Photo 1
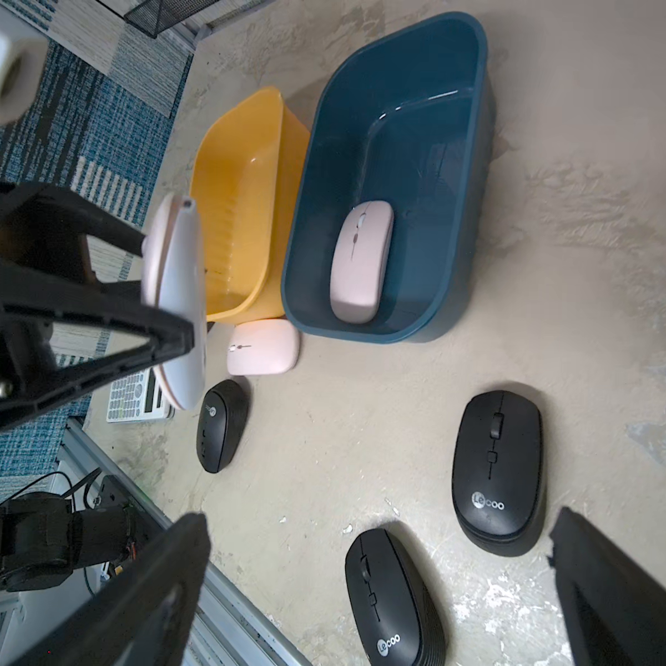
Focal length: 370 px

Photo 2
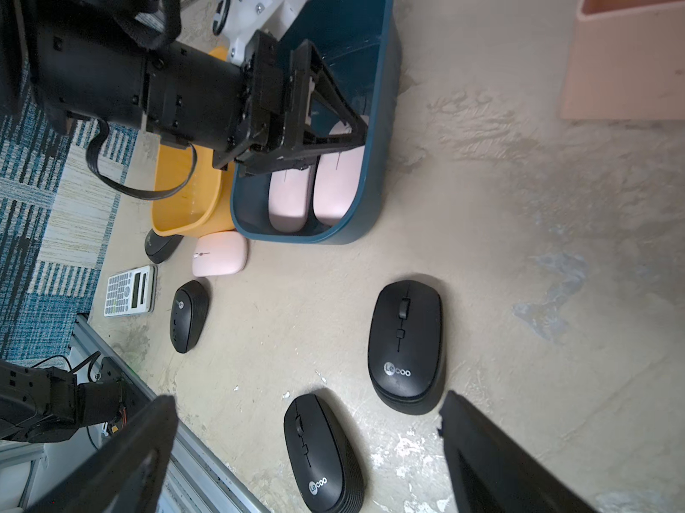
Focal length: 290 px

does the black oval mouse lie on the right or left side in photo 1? left
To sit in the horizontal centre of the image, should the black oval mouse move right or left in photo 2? right
